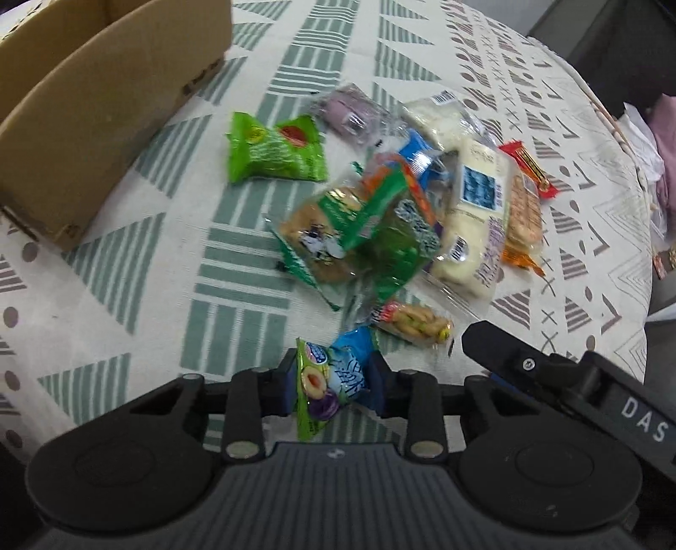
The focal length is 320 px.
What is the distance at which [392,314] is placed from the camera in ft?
0.521

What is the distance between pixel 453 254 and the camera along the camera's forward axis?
0.166 meters

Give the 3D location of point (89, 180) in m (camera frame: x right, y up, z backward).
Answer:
(-0.130, 0.053, -0.122)

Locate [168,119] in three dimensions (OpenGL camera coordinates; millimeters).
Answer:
(-116, 112, -174)

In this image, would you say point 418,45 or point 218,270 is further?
point 418,45

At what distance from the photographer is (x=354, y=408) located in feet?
0.518

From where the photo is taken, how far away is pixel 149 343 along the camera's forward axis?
0.142m

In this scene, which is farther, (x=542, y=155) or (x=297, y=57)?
(x=542, y=155)

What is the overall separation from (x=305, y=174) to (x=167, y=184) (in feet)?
0.277

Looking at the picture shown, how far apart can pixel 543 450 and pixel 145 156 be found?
0.237 meters

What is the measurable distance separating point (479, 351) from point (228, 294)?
0.406 feet

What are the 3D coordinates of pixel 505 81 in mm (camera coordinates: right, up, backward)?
(211, 249, -288)

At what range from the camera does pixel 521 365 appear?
0.098 metres

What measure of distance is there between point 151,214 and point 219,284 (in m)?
0.061

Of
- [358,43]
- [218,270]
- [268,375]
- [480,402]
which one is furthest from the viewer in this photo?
[358,43]

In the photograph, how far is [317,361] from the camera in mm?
131

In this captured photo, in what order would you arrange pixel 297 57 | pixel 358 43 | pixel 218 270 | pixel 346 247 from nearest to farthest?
pixel 346 247
pixel 218 270
pixel 297 57
pixel 358 43

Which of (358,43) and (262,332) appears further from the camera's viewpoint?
(358,43)

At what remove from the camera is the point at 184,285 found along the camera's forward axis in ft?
0.504

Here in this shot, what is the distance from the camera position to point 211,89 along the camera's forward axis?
0.192 metres

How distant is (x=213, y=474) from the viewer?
5.1 centimetres

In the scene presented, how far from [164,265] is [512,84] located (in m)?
0.417

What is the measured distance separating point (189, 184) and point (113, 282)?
73 millimetres
